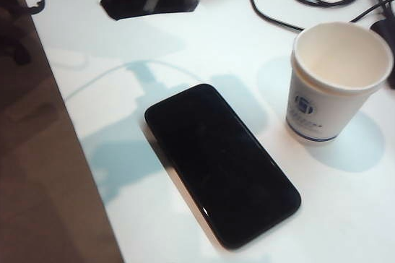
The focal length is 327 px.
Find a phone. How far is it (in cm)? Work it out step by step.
Location: (221, 163)
Endpoints: (177, 188), (256, 138)
Size in the image = sqrt((256 - 177)^2 + (188 - 138)^2) = 93 px
Actual size ≈ 8.8 cm
Depth = focal length * actual size / size in the image = 327 * 8.8 / 93 = 30.9 cm
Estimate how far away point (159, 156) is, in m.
0.318
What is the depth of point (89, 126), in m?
0.340
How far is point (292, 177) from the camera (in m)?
0.301
